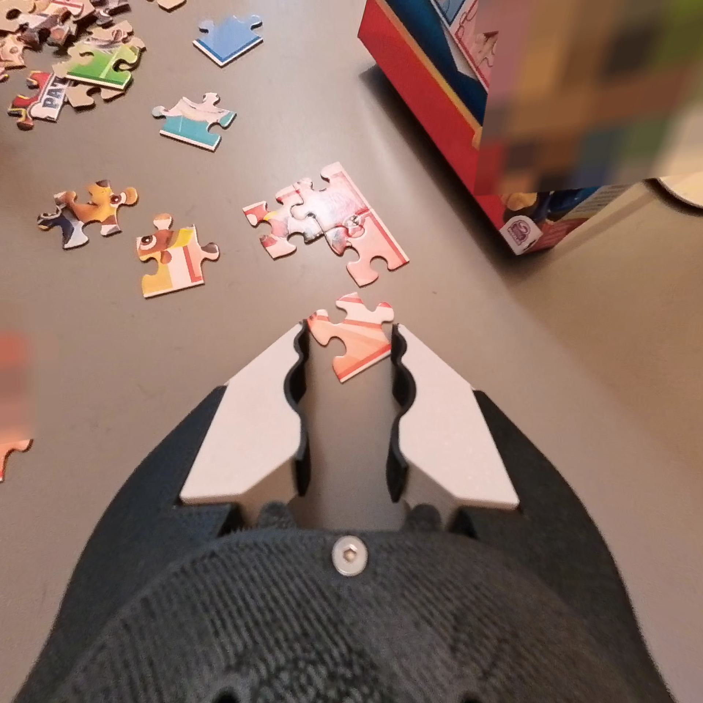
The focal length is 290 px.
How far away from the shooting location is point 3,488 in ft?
0.44

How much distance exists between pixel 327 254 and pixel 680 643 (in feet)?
0.77

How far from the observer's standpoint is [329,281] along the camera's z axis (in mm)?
164

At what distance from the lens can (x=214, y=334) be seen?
155mm

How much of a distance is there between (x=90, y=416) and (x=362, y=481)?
0.14 meters

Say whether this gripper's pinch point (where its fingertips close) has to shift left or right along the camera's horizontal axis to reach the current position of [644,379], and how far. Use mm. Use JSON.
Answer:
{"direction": "right", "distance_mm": 149}

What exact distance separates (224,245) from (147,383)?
0.09m

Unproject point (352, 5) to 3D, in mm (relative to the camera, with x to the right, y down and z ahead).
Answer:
(1, -257, 219)

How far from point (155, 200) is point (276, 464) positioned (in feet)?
0.61

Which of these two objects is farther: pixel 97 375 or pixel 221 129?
pixel 221 129

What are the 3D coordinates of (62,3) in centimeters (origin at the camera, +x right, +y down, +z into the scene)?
(-20.3, -24.5, 20.7)

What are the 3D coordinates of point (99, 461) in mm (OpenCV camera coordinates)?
(-118, 52, 139)

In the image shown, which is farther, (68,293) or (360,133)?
(360,133)

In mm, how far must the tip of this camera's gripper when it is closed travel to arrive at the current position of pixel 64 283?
159

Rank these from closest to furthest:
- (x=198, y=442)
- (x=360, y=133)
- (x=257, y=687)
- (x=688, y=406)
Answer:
(x=257, y=687)
(x=198, y=442)
(x=688, y=406)
(x=360, y=133)

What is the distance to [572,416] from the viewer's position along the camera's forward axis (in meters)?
0.14

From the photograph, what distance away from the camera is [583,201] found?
0.12 meters

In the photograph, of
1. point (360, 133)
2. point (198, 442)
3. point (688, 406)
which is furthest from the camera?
point (360, 133)

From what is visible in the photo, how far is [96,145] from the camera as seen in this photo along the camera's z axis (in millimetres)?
185

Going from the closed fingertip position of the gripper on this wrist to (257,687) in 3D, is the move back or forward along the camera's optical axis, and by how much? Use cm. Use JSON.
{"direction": "back", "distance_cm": 11.5}

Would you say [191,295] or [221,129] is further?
[221,129]

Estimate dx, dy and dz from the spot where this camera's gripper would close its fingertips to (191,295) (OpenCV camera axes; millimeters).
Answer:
(-87, -16, 8)

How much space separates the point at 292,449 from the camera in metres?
0.07

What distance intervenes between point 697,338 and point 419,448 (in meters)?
0.19

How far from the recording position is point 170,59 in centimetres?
20.4

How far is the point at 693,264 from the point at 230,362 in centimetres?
26.2

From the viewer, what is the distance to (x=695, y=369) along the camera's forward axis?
15.1cm
